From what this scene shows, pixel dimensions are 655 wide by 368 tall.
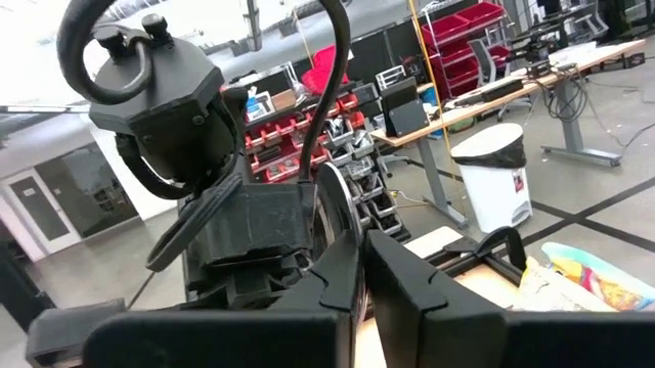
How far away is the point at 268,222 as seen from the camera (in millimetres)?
156

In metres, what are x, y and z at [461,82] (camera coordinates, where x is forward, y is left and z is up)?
(4.522, -1.811, 1.426)

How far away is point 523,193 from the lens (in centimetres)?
207.3

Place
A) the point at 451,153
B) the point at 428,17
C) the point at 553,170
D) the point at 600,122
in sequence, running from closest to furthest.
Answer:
the point at 451,153 < the point at 553,170 < the point at 600,122 < the point at 428,17

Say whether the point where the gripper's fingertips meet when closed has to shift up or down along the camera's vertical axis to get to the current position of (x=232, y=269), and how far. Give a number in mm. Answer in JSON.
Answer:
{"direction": "down", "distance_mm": 27}

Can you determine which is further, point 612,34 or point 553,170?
point 612,34

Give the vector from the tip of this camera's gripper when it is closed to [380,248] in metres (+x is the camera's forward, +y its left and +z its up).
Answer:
(-0.021, -0.003, 0.002)

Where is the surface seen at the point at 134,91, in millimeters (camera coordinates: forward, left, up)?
(157, 93, 45)

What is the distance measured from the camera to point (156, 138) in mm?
166

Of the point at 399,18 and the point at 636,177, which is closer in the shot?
the point at 636,177

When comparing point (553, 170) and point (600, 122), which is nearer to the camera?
point (553, 170)

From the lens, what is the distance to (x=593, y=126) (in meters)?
3.018

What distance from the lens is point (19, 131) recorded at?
13.766 feet

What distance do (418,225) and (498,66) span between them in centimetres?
273.4

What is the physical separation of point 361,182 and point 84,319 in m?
2.165

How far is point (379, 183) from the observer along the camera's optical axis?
2259mm

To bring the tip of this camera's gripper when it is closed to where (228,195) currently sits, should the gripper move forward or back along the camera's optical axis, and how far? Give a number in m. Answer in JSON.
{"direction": "forward", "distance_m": 0.045}

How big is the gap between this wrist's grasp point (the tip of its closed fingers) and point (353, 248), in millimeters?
22

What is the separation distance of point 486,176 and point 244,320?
7.154ft

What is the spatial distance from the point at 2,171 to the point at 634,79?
25.617 feet

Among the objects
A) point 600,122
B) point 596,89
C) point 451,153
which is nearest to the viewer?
point 451,153

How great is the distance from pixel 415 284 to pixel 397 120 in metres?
2.192

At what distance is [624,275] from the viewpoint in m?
0.339

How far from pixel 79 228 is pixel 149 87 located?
224.14 inches

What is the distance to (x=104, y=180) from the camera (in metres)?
4.635

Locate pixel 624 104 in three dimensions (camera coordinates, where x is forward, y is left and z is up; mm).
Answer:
(3192, -2881, 793)

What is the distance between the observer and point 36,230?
14.740 feet
